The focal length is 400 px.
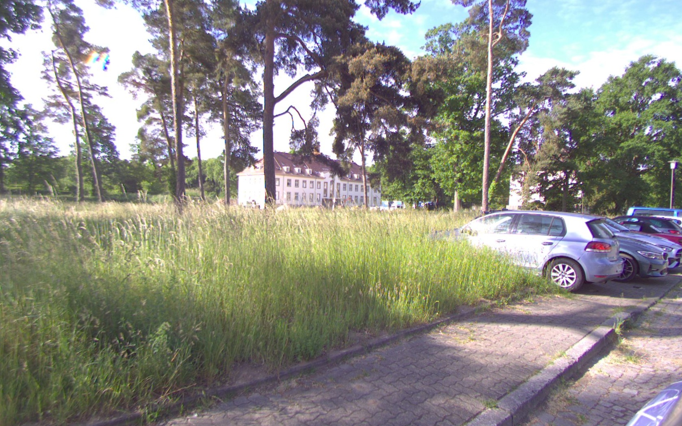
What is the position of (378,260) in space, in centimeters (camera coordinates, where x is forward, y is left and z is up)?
(496, -46, -57)

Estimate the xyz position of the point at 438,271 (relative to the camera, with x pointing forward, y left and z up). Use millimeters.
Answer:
(5795, -1385, -799)

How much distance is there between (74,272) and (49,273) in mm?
541

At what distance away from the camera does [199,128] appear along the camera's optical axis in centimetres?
5092

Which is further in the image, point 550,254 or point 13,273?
point 550,254

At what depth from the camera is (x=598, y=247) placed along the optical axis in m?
7.37

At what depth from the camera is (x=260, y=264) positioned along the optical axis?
4.12m

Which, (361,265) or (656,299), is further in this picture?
(656,299)

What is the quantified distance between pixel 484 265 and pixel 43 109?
5120cm

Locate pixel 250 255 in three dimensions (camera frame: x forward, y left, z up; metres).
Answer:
(4.58, 1.03, -0.47)

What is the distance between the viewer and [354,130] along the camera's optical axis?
14347 mm

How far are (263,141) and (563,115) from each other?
46839mm

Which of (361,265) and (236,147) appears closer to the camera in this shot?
(361,265)

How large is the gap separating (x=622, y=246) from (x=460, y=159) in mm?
53814

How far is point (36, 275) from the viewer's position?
3091 millimetres

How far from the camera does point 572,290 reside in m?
7.58

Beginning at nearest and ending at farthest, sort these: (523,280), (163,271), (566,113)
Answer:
(163,271) → (523,280) → (566,113)

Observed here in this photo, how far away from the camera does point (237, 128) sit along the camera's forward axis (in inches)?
1887

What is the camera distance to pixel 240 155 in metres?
53.4

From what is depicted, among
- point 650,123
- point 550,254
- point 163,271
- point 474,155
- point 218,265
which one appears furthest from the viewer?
point 650,123

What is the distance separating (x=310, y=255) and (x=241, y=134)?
5205 cm

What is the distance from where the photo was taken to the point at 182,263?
4.24 metres

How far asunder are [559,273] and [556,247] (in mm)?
469
